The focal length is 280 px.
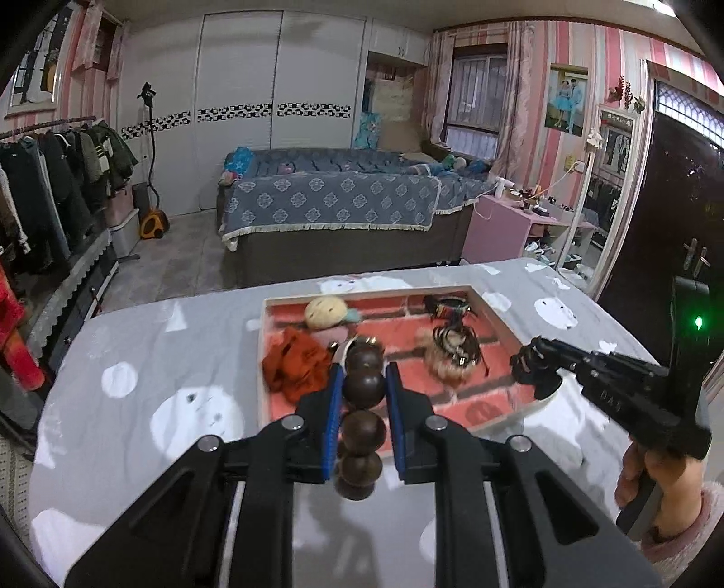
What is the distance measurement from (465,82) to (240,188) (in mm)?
3184

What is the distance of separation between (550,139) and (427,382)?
262.4cm

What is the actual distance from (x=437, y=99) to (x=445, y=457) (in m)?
3.741

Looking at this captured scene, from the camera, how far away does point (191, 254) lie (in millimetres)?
2037

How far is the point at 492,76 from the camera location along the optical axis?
7.078ft

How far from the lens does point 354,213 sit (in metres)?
1.555

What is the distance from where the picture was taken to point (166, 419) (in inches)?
8.81

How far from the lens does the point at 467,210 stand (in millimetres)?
1896

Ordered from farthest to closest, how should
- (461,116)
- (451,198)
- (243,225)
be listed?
1. (461,116)
2. (451,198)
3. (243,225)

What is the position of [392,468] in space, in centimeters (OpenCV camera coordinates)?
(2.8, 16.1, 22.5)

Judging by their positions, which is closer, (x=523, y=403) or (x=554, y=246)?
(x=523, y=403)

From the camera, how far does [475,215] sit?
1909mm

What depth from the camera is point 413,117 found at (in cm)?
324.3

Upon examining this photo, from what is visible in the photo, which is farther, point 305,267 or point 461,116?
point 461,116

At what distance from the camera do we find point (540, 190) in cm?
184.2

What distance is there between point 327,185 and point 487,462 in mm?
1503

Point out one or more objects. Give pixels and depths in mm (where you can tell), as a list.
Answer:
- plush charm [324,312]: 343 mm
- orange scrunchie [294,367]: 259 mm
- wooden bead bracelet [363,394]

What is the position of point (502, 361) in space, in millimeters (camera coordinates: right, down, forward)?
(197, 90, 348)
